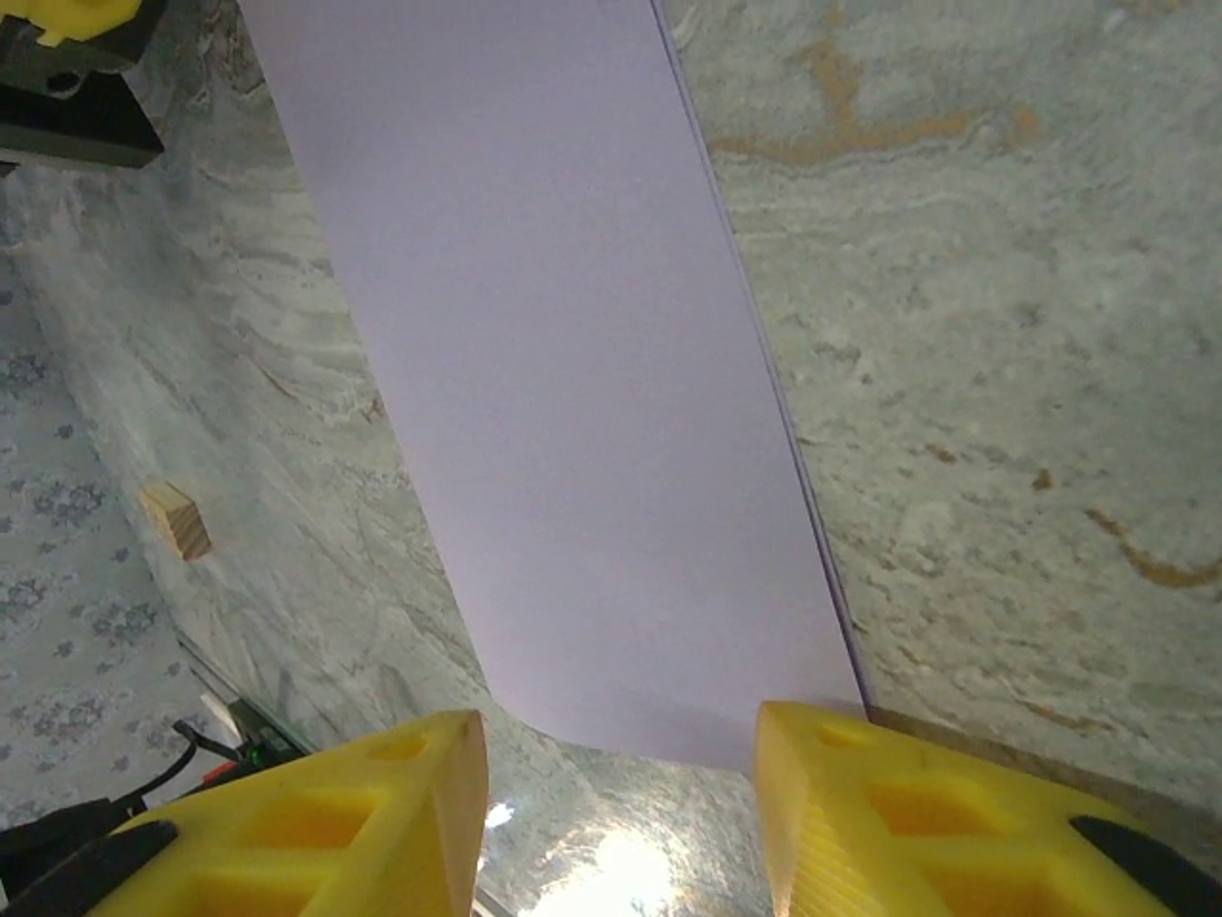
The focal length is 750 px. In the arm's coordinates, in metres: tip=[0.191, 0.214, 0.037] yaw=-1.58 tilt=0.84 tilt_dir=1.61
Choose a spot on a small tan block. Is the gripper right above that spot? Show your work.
Small tan block: at (172, 511)
Where the gripper would land: (745, 650)
Gap right in the image ~ -0.339 m
Gap up in the image ~ -0.115 m (measured parallel to the ground, though from here the point appears above the landing spot)
Image right, in the arm's axes = (cos(yaw), sin(yaw)) = (cos(-1.58), sin(-1.58)) = (-0.009, -1.000)
Image up, in the arm's axes = (-sin(yaw), cos(yaw)) = (1.000, -0.009)
Move = gap right * image right + gap up * image up = -0.339 * (-0.009, -1.000) + (-0.115) * (1.000, -0.009) = (-0.112, 0.340) m
New position = tip + move = (0.191, 0.214) + (-0.112, 0.340) = (0.079, 0.554) m
Length of the move = sqrt((-0.112)**2 + 0.340**2) = 0.358 m
Lined up (within 0.02 m)? 0.358 >= 0.02, so no
